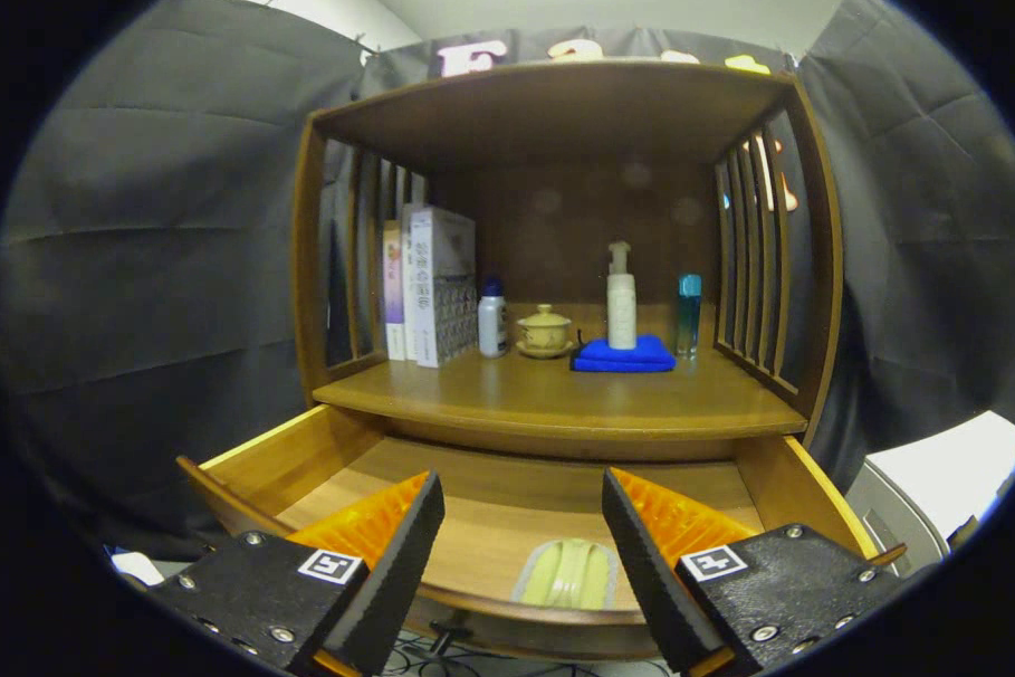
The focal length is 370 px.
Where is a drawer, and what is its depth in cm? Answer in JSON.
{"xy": [522, 499], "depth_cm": 34.6}
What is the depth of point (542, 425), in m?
0.312
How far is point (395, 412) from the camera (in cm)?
34.8
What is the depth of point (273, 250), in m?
0.854
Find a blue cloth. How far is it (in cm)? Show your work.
Pixel: (601, 360)
Opposite edges: (578, 353), (670, 353)
Span in pixels = 670 - 578 = 92 px
True span ≈ 12.7 cm
Distance from the camera = focal length × true span / span in pixels = 370 × 12.7 / 92 = 51.1 cm
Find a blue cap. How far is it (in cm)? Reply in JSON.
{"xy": [690, 285], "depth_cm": 50.3}
